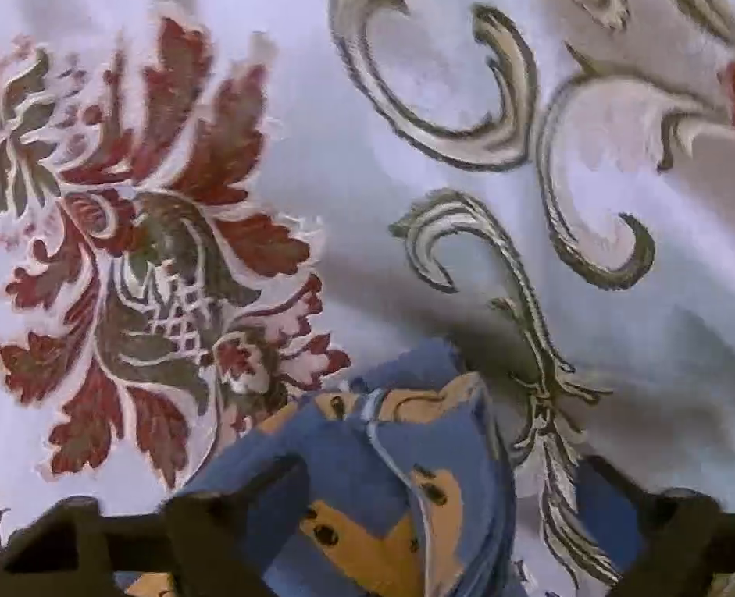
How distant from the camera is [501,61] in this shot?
0.125 meters

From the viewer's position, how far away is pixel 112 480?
0.184 metres

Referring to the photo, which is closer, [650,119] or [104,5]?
[650,119]

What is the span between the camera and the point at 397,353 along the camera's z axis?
180 mm

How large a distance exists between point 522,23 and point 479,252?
0.057 metres

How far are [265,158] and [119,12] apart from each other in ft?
0.257

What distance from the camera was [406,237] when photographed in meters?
0.148

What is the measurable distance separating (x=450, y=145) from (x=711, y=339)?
0.266ft

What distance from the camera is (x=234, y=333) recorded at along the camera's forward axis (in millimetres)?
184

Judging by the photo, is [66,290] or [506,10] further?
[66,290]

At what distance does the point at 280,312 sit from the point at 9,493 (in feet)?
0.435

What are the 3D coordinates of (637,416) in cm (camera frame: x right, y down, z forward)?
(7.7, 3.4, 15.1)

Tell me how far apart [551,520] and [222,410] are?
0.386ft

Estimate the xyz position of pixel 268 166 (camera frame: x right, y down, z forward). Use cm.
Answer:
(-2.8, -3.7, 16.0)

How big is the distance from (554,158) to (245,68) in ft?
0.289

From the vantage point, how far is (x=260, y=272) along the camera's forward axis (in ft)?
0.595

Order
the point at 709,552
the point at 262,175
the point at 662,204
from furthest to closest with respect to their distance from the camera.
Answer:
1. the point at 262,175
2. the point at 662,204
3. the point at 709,552

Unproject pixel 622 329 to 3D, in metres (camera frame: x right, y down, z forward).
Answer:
(0.062, 0.007, 0.133)

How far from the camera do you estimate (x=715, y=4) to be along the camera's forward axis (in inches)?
4.82

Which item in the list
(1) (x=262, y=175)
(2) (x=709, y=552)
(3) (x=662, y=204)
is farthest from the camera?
(1) (x=262, y=175)

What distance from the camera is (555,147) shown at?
121 millimetres

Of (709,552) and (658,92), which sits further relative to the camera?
(658,92)

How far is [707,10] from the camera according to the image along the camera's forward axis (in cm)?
12.3
